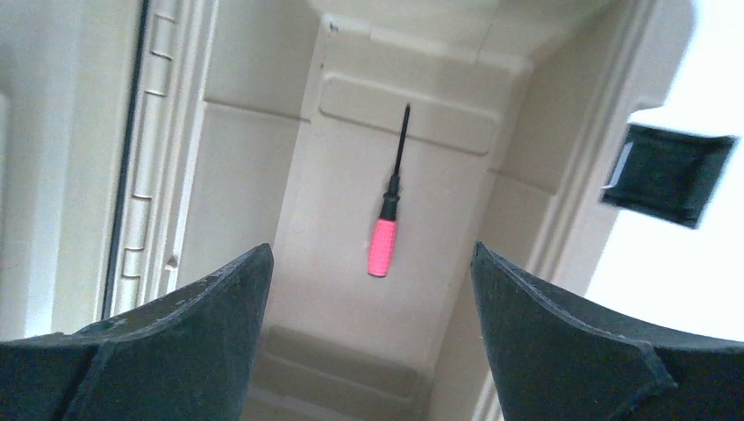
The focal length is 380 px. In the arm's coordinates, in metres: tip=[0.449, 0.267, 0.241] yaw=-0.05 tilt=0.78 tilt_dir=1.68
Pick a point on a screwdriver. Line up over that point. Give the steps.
Screwdriver: at (385, 219)
Spot straight below the gripper: (408, 201)
Error right in the picture ≈ -0.021 m
Error up in the picture ≈ -0.017 m
Picture right, in the arm's axes = (cos(yaw), sin(yaw)) = (cos(-0.05), sin(-0.05)) = (0.999, -0.050)
Picture up, in the arm's axes = (-sin(yaw), cos(yaw)) = (0.050, 0.999)
Move = error right × picture right + error up × picture up = -0.021 × (0.999, -0.050) + (-0.017) × (0.050, 0.999) = (-0.022, -0.016) m
Target = tip + move = (0.449, 0.267) + (-0.022, -0.016) = (0.427, 0.251) m
Length of the move = √((-0.022)² + (-0.016)²) = 0.027 m
Lined up before the move (within 0.02 m)? 0.027 ≥ 0.02, so no
